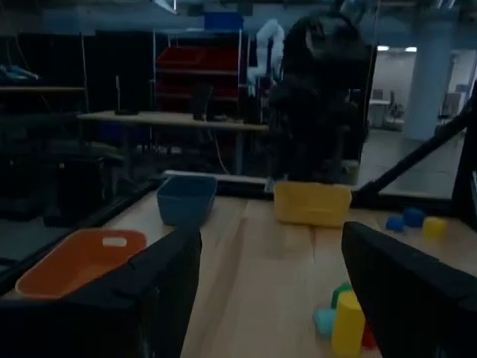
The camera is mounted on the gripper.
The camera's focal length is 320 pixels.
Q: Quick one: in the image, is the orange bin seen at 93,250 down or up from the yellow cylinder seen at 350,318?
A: Up.
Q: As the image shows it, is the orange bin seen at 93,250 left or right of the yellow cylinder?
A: Left.
